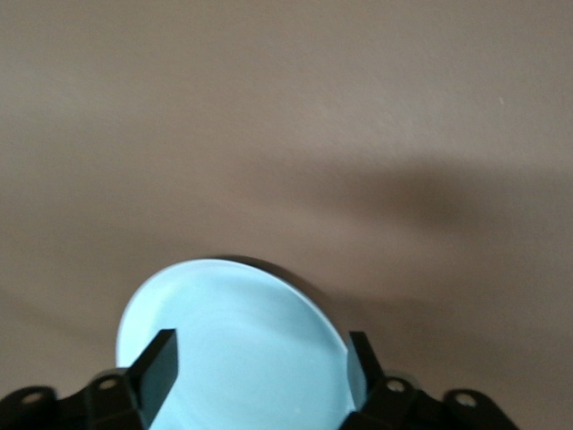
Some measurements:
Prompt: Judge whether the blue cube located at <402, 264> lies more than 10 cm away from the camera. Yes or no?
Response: no blue cube in this image

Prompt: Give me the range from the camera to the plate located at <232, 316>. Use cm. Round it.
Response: approximately 25 cm

